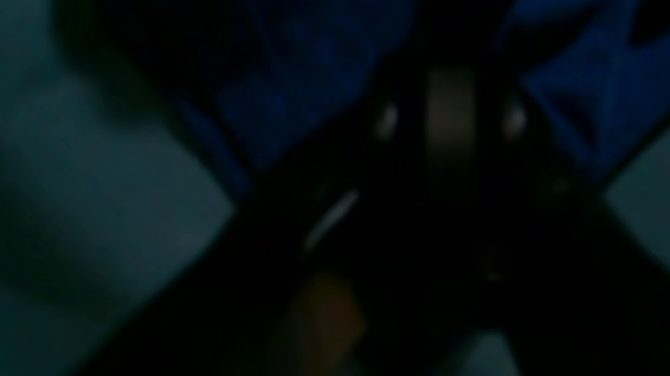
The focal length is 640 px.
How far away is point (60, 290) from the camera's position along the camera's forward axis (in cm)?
16.7

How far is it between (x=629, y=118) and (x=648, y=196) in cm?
2.4

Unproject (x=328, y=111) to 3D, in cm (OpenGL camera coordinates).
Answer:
(-0.1, 1.9, -16.1)

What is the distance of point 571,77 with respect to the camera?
0.15 m

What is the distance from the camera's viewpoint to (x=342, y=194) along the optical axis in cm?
8.7

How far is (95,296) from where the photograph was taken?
0.17 meters

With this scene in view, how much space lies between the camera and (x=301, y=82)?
6.27 inches

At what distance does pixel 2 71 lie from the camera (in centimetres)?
16.1

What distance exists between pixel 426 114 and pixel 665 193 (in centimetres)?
10.3

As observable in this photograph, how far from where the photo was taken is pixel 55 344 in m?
0.17

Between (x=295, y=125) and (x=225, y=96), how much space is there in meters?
0.02

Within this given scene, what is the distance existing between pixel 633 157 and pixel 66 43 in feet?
0.47

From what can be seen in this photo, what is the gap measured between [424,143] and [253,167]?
0.233ft

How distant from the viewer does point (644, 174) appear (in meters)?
0.17

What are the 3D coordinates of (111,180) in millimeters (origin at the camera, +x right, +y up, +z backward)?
(-52, 2, -163)

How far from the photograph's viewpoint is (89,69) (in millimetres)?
160

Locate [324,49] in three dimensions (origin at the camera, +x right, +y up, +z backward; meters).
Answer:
(-0.002, 0.034, -0.158)

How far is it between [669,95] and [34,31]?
0.520 feet
